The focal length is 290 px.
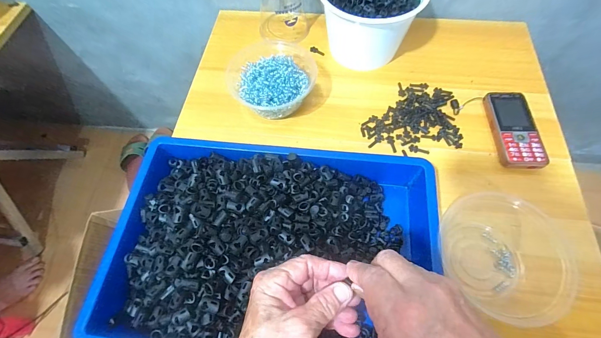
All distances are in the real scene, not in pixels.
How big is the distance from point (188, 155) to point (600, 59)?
853 mm

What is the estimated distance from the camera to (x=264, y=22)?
0.578 m

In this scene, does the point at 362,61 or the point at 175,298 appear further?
the point at 362,61

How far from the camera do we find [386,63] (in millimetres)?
515

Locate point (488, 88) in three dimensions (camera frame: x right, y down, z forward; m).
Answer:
(0.309, -0.133, 0.476)

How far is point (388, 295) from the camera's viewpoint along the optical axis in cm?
20.3

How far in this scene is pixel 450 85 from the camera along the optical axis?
48.8 cm

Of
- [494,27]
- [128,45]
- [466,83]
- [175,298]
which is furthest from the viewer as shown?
[128,45]

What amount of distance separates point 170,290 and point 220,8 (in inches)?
21.93

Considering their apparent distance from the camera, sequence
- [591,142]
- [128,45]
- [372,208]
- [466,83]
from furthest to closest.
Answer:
[591,142] > [128,45] > [466,83] > [372,208]

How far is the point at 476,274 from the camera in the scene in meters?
0.355

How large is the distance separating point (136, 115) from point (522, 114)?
1.124 meters

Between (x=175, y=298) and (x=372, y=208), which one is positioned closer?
(x=175, y=298)

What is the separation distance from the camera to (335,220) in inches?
14.20

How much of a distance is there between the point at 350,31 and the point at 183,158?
0.329m

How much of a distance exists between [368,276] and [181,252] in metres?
0.192

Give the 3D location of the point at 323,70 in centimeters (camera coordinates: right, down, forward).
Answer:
(4.1, -17.6, 51.4)

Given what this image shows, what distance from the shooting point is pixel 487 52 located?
0.522 metres

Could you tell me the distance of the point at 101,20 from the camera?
65.3 centimetres

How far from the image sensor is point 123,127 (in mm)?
1115

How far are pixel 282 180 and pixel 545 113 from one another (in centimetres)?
41.5

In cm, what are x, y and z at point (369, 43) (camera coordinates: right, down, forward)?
(11.4, -20.7, 47.5)

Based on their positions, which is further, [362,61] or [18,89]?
[18,89]
